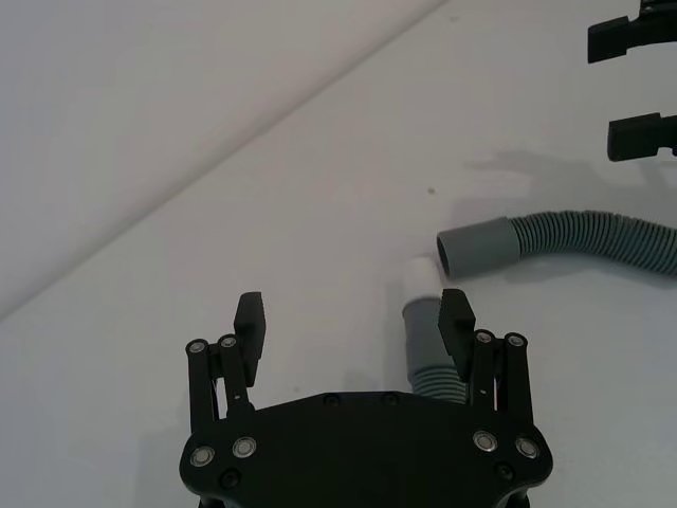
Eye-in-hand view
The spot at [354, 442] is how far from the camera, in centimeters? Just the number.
8.7

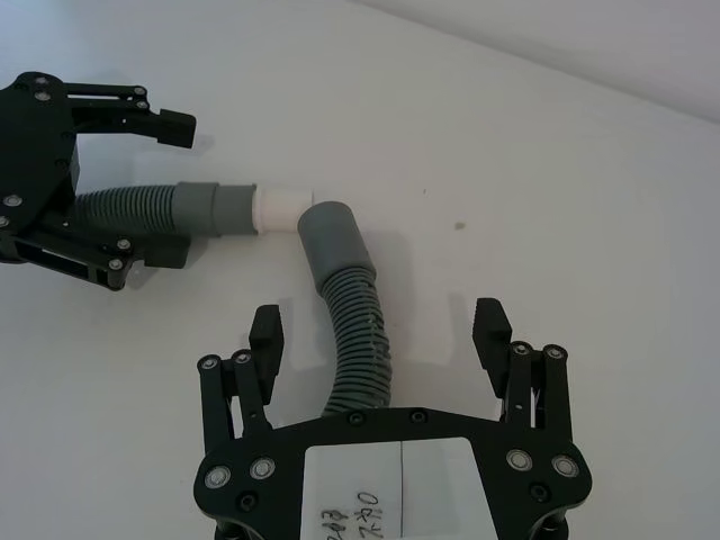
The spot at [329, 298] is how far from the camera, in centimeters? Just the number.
16.1

